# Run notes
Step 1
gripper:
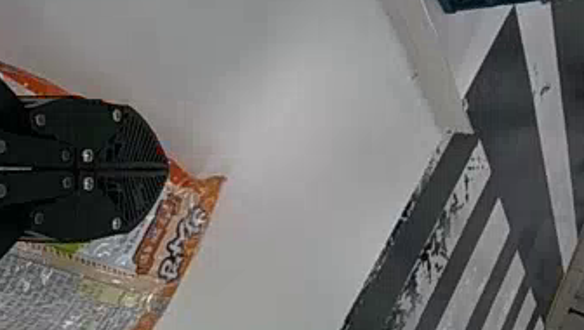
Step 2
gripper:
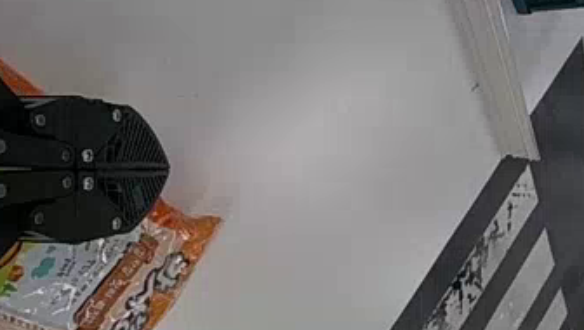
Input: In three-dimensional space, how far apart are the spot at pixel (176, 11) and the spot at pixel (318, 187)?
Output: The vector from the spot at pixel (176, 11) to the spot at pixel (318, 187) has a length of 7.3 inches.
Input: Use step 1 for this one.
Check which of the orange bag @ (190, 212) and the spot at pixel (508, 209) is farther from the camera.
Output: Depth comparison of the orange bag @ (190, 212) and the spot at pixel (508, 209): the farther is the spot at pixel (508, 209).
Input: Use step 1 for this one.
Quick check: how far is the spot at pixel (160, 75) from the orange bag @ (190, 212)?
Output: The segment joining the spot at pixel (160, 75) and the orange bag @ (190, 212) has a length of 4.4 inches.
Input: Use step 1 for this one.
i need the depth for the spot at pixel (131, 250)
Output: From the lens, the spot at pixel (131, 250) is about 10.5 inches away.
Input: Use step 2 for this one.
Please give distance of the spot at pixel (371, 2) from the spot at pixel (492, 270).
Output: The spot at pixel (371, 2) and the spot at pixel (492, 270) sit about 100.8 inches from each other.
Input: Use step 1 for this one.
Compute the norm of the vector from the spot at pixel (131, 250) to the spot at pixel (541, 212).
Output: The real-world distance between the spot at pixel (131, 250) and the spot at pixel (541, 212) is approximately 179.7 inches.
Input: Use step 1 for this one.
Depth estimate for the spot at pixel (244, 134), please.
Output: The depth of the spot at pixel (244, 134) is 14.4 inches.
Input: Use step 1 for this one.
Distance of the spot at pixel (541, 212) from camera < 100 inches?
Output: no
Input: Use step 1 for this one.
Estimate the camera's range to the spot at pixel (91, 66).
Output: The camera is separated from the spot at pixel (91, 66) by 10.4 inches.
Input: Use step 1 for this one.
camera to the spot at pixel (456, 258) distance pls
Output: The spot at pixel (456, 258) is at a depth of 105.6 inches.
